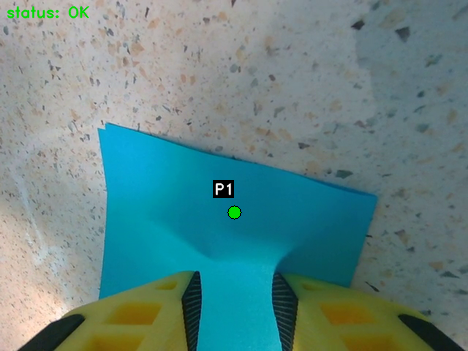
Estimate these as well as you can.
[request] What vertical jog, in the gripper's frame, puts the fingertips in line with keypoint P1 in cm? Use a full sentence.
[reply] For the arm to point straight at keypoint P1, its up/down shift in the gripper's own frame is 2 centimeters up.
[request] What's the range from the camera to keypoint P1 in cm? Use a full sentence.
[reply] In camera coordinates, keypoint P1 has a depth of 9 centimeters.
